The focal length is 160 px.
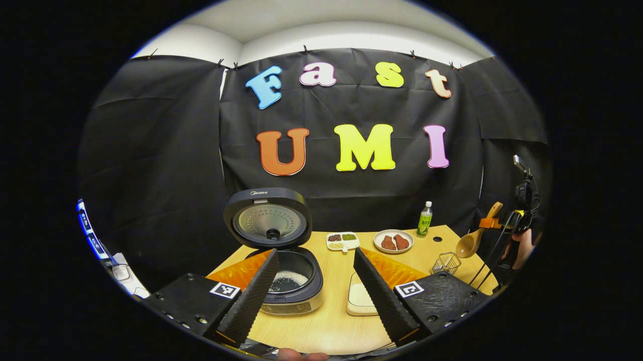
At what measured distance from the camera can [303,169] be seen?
89.2cm

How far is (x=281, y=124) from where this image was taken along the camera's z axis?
857 mm

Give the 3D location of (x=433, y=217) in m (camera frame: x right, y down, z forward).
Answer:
(0.679, 0.250, 0.766)

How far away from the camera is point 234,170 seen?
2.962 ft

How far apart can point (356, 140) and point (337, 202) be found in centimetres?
40.6

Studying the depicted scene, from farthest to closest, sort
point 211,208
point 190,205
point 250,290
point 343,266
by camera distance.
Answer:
point 211,208 → point 190,205 → point 343,266 → point 250,290

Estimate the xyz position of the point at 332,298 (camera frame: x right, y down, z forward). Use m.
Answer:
(0.037, 0.386, 0.346)

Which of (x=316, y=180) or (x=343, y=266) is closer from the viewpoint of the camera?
(x=343, y=266)

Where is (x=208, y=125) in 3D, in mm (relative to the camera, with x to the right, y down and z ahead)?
(-678, -388, 745)

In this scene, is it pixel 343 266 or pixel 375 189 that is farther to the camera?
pixel 375 189

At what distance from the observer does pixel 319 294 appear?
0.367 m

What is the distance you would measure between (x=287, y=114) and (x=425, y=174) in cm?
89.2

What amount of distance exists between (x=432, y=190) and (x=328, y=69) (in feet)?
3.355

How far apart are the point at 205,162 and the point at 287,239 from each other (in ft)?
2.404

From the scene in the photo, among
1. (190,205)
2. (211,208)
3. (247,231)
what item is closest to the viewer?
(247,231)

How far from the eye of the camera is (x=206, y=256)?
69.6cm

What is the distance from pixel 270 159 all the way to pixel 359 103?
634mm

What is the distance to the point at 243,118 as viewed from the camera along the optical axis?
33.47 inches

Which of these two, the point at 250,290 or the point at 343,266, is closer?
the point at 250,290

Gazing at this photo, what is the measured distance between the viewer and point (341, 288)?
392 millimetres

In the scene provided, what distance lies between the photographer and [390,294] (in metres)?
0.062

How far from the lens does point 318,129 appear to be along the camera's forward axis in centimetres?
84.4

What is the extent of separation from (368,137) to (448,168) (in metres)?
0.528
